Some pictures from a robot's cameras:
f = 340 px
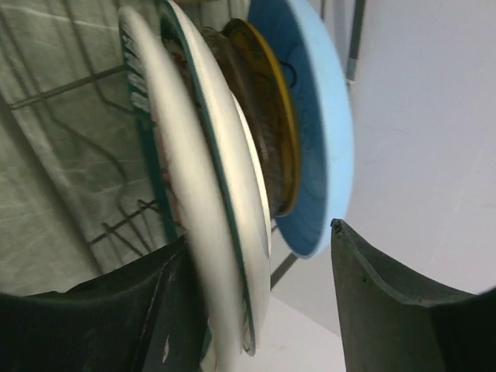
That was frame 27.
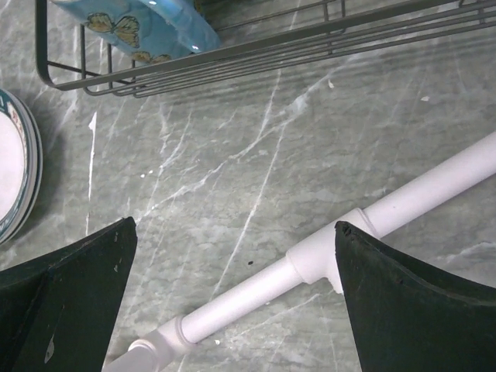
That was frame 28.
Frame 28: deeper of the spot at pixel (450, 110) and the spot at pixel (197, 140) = spot at pixel (197, 140)
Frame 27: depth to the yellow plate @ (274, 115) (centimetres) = 19.8
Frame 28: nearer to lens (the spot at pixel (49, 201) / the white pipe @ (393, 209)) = white pipe @ (393, 209)
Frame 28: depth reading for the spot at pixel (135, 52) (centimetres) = 28.4
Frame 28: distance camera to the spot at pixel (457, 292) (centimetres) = 7.1
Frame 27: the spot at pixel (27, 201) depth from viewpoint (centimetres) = 23.4
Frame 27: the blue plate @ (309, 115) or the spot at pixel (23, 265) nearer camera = blue plate @ (309, 115)
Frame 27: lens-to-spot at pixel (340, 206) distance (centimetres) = 19.2
